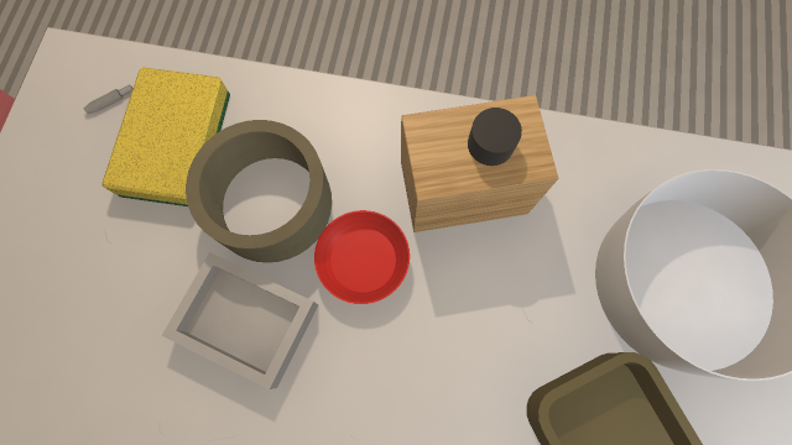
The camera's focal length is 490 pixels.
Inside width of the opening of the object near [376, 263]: 7 cm
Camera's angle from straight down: 16°
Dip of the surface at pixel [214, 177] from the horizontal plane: 90°
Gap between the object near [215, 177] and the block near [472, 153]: 6 cm
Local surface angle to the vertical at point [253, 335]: 90°
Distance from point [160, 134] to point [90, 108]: 8 cm
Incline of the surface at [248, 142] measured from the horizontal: 90°
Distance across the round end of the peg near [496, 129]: 3 cm
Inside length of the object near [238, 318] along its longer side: 7 cm
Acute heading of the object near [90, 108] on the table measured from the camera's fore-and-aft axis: 59°
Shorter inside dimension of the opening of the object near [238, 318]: 5 cm
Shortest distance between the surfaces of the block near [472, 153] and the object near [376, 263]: 1 cm
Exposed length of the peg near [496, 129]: 2 cm
